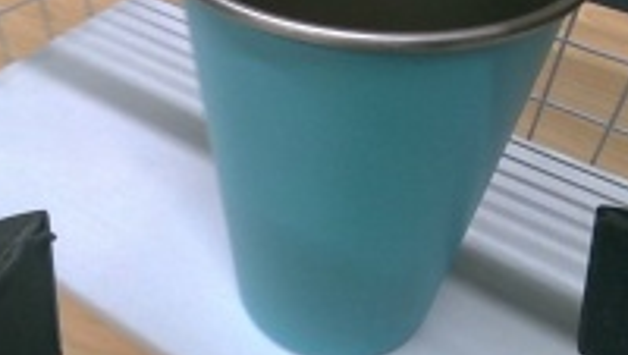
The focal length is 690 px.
1. Point to the teal cup, then give the depth in centimetres.
[362, 133], 13.3 cm
2. Say the depth of the spot at pixel [139, 199]. Report lengths in centimetres.
~24.9 cm
3. Looking at this photo, what's the depth of the spot at pixel [193, 262], in centimetres?
~22.9 cm
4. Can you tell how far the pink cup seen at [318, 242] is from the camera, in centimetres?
no pink cup in view
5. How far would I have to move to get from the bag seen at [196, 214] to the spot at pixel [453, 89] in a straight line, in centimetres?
not in frame
